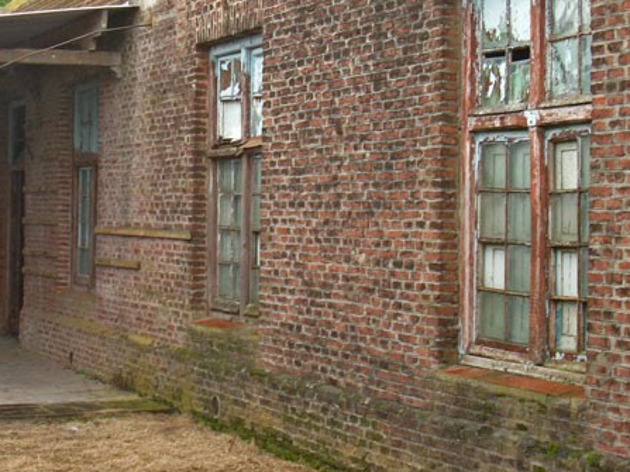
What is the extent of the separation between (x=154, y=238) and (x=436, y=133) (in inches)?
180

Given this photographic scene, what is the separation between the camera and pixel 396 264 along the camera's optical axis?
8.07m

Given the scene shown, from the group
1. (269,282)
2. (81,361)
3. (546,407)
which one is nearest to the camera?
(546,407)

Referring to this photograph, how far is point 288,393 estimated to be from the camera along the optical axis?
30.3ft

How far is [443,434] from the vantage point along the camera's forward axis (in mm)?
7549

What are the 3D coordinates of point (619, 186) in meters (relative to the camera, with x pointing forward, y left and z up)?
(6.30, -1.43, 0.23)

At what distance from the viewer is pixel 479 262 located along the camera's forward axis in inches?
299

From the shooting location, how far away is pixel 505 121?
23.9 ft

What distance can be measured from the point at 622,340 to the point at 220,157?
5.19m

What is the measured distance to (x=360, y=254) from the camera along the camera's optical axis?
8.47 meters

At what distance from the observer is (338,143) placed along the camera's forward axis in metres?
8.71

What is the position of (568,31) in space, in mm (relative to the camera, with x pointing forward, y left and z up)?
(6898, -1315, 1063)

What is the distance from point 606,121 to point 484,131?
1181 mm

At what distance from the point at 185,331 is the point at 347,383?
2.74 m

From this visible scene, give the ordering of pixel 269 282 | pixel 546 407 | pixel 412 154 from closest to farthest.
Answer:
pixel 546 407 < pixel 412 154 < pixel 269 282

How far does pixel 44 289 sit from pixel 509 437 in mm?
8778

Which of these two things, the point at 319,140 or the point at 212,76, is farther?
the point at 212,76

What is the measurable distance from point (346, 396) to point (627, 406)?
8.79 feet

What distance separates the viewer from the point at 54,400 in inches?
446

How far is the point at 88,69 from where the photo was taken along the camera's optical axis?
1326 centimetres

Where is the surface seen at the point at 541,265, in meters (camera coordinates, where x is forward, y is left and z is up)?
(7.05, -1.19, -0.15)

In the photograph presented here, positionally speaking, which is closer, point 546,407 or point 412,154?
point 546,407

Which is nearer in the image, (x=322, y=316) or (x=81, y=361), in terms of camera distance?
(x=322, y=316)
